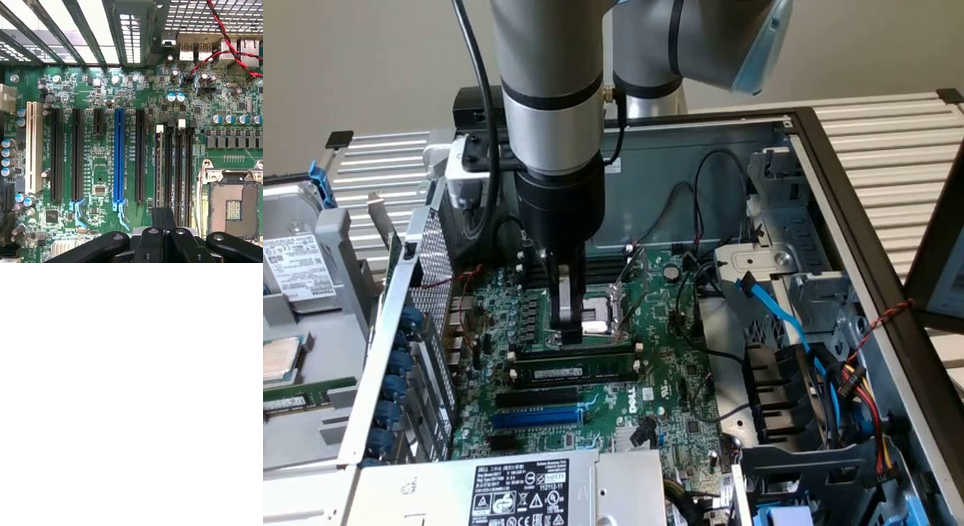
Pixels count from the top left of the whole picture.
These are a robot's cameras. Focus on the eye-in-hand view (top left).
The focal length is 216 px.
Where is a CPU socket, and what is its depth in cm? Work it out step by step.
Position in the image: (233, 205)
Edges: (209, 209), (257, 211)
Size in pixels = sqrt((257 - 209)**2 + (211 - 209)**2) = 48 px
Real size ~ 4.9 cm
Depth = focal length * real size / size in pixels = 216 * 4.9 / 48 = 22.1 cm
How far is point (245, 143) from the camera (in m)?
0.21
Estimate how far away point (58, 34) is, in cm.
14.9
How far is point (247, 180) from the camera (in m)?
0.22
